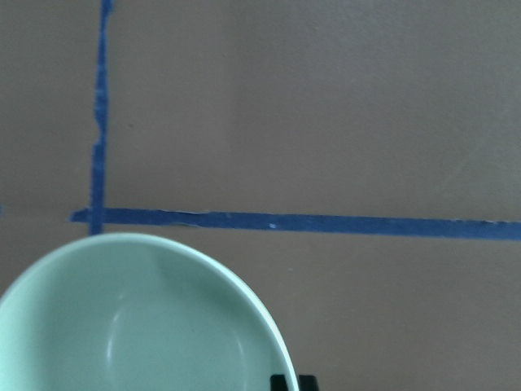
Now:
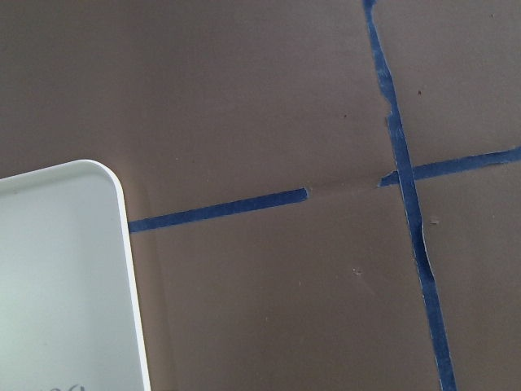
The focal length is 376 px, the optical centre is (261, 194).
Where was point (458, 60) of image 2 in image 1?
[178, 98]
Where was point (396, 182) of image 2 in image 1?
[86, 220]
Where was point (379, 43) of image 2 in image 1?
[105, 58]
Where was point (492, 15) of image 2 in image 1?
[225, 54]
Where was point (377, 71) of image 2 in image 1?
[95, 90]
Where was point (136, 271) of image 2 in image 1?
out of view
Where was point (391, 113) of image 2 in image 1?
[98, 142]
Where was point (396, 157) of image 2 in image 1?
[92, 193]
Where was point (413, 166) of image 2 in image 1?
[105, 207]
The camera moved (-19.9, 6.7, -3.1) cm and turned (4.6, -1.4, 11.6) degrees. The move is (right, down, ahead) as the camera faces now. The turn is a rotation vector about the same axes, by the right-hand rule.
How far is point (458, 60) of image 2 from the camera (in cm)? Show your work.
In image 1: (178, 98)
Lens distortion: small
With the camera's turn undone = (178, 98) rotated by (-4.6, 1.4, -11.6) degrees = (175, 147)
Shift in x = 175 - 458 = -283 px
Pixels from centre = 175 - 261 = -86 px
Depth = (focal length * move right - pixels from centre * move ahead) / shift = (376 * (-19.9) - (-86) * (-3.1)) / (-283) = (-7482.4 - 266.6) / (-283) = -7749 / (-283) = 27.4 cm
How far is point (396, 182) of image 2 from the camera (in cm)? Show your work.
In image 1: (86, 220)
Lens distortion: small
With the camera's turn undone = (86, 220) rotated by (-4.6, 1.4, -11.6) degrees = (107, 284)
Shift in x = 107 - 396 = -289 px
Pixels from centre = 107 - 261 = -154 px
Depth = (focal length * move right - pixels from centre * move ahead) / shift = (376 * (-19.9) - (-154) * (-3.1)) / (-289) = (-7482.4 - 477.4) / (-289) = -7959.8 / (-289) = 27.5 cm
